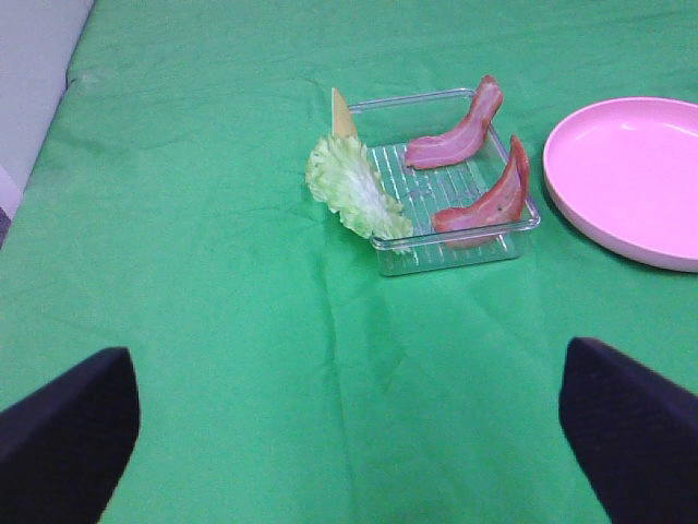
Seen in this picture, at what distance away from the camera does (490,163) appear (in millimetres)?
518

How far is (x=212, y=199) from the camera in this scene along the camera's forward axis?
529 millimetres

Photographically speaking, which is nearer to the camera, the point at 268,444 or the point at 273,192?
the point at 268,444

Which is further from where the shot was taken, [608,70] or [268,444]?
[608,70]

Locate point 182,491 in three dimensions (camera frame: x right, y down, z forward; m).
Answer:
(-0.105, 0.163, 0.349)

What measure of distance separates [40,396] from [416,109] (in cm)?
52.2

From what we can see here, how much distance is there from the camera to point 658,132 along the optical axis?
21.23 inches

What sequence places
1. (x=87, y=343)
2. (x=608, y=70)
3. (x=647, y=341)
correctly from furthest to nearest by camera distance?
(x=608, y=70) > (x=87, y=343) > (x=647, y=341)

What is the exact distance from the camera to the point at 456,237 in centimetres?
42.2

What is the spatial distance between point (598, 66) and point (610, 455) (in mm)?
643

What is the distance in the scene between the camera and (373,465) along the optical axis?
352 millimetres

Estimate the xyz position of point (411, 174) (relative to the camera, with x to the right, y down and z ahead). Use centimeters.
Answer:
(6.5, -6.3, 53.4)

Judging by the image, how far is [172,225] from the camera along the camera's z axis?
50.9 centimetres

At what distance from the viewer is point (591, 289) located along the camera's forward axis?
17.00 inches

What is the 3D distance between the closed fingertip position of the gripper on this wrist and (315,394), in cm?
27.8

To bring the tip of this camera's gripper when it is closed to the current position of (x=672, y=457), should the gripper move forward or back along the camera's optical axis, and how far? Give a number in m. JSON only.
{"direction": "back", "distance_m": 0.036}

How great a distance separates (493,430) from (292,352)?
15.3 cm

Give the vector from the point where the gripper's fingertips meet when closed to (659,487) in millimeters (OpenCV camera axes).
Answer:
(51, 9, -32)

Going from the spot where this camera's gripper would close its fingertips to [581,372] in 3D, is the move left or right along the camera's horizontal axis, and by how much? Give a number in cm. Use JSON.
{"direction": "right", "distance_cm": 4.9}

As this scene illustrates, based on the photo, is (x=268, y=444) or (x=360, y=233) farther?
(x=360, y=233)

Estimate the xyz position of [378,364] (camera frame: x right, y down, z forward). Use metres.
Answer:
(0.024, 0.094, 0.399)

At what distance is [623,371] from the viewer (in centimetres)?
10.0

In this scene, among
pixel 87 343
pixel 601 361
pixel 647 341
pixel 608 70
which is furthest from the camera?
pixel 608 70

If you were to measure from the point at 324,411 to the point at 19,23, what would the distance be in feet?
1.777

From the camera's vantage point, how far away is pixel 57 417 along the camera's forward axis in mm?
90

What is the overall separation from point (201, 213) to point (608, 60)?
50.7 centimetres

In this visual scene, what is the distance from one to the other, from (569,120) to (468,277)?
8.04 inches
